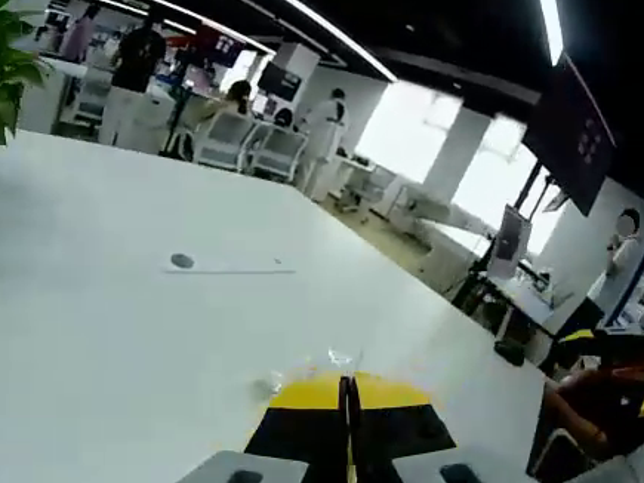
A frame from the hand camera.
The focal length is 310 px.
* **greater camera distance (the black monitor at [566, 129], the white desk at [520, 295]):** the white desk
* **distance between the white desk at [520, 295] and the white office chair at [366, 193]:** 413.8 centimeters
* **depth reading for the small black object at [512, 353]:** 68.3 centimeters
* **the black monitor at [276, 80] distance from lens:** 342.4 centimeters
